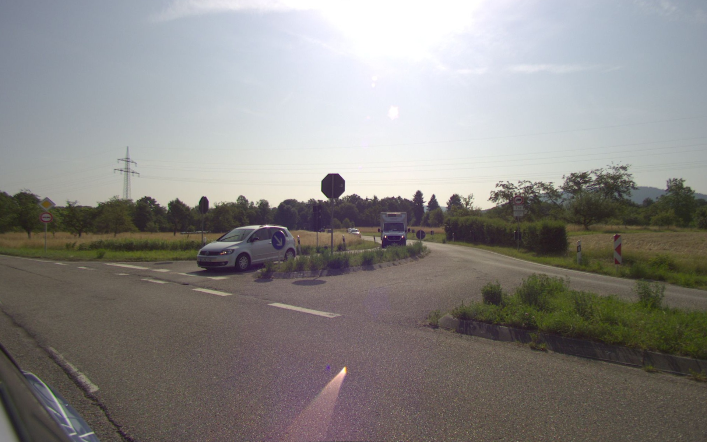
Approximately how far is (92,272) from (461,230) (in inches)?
1279

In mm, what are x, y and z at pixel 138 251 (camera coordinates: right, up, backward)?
(-11991, -1774, -21020)

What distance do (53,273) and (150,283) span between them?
5467mm

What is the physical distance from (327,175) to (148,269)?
753 cm

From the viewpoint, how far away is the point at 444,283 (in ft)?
31.7

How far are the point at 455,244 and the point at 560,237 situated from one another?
54.3 feet

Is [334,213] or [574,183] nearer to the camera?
[334,213]

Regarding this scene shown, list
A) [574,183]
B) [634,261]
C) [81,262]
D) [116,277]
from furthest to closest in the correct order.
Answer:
[574,183]
[81,262]
[634,261]
[116,277]

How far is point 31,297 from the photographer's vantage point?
8.19 meters

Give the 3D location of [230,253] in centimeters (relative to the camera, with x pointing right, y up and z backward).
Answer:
(-393, -109, -1231)

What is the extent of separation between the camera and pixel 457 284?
9.48 metres

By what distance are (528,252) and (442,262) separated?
8911 mm

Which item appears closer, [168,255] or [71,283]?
[71,283]

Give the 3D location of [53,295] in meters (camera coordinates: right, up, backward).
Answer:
(-6.68, -1.67, -8.33)

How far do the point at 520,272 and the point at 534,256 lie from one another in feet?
28.3

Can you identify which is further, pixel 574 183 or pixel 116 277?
pixel 574 183

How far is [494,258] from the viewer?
64.9 feet

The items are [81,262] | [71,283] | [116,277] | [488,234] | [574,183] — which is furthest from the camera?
[574,183]

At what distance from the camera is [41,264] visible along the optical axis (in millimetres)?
16527

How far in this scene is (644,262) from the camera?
45.9ft

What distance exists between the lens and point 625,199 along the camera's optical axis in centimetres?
6177

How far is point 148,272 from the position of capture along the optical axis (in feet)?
41.2

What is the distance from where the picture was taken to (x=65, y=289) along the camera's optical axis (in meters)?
9.03
